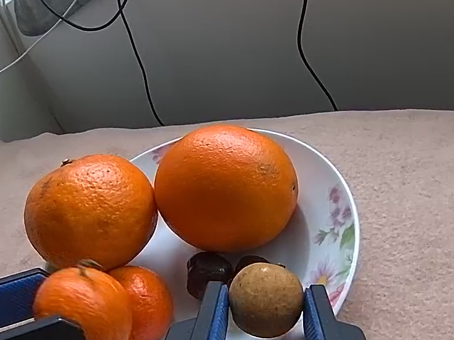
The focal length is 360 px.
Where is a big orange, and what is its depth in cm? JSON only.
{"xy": [225, 186], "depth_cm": 15.3}
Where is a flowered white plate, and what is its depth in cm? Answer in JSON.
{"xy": [319, 244], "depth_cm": 16.4}
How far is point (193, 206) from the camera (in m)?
0.159
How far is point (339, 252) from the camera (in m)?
0.150
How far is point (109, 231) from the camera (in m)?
0.150
